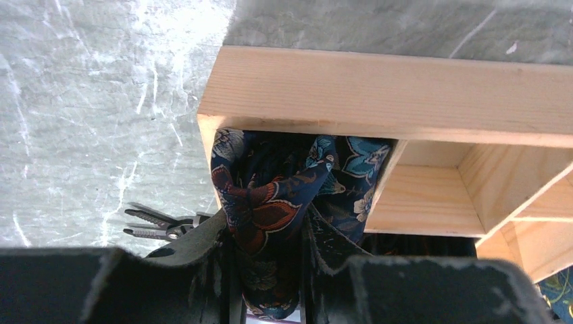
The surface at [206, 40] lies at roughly 141 mm from the camera.
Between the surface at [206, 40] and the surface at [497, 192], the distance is 176 mm.
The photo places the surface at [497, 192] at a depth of 162 mm.
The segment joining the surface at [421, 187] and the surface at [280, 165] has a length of 115 mm.
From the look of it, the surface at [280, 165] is 118 mm from the camera.
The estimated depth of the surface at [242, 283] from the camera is 107 mm.
